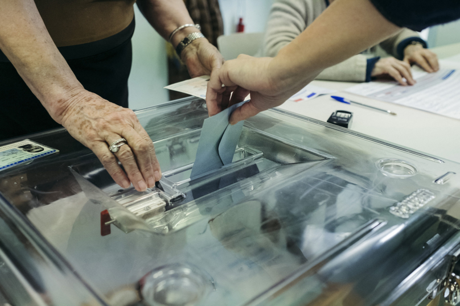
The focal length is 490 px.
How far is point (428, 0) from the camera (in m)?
0.453
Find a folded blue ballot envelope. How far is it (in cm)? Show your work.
Position in the image: (217, 142)
Endpoints: (193, 178), (241, 102)
Size in the image = sqrt((241 - 193)^2 + (178 - 102)^2) = 90 px
Real size: about 11.7 cm
Depth = focal length * real size / size in the image = 490 * 11.7 / 90 = 63.7 cm
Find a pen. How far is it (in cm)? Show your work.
Position in the image: (350, 102)
Endpoints: (331, 96), (395, 114)
Size in the image = sqrt((395 - 331)^2 + (114 - 96)^2) = 66 px
Real size: about 13.4 cm
Depth = focal length * real size / size in the image = 490 * 13.4 / 66 = 99.5 cm
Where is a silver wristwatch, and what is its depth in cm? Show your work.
Position in the image: (188, 41)
Endpoints: (176, 51), (200, 32)
Size in the image = sqrt((200 - 176)^2 + (51 - 32)^2) = 31 px
Real size: about 5.5 cm
Depth = focal length * real size / size in the image = 490 * 5.5 / 31 = 86.9 cm
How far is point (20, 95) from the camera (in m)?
0.752
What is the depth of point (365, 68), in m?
1.107
